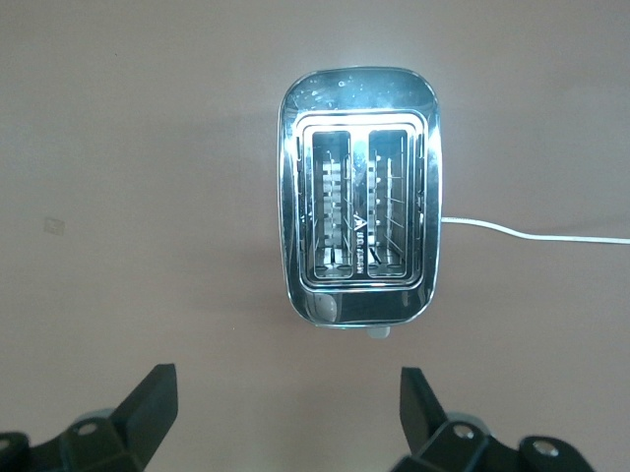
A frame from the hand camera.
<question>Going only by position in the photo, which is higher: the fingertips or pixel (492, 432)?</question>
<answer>In the photo, the fingertips appear higher than pixel (492, 432).</answer>
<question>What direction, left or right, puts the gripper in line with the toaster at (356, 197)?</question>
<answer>The toaster at (356, 197) is positioned to the gripper's right.</answer>
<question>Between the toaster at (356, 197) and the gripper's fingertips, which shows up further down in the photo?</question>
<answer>In the photo, the gripper's fingertips appear further down.</answer>
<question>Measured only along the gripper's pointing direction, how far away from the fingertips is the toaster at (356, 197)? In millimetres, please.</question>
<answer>The toaster at (356, 197) lies ahead of the gripper tips, along the gripper axis, by 207 mm.</answer>
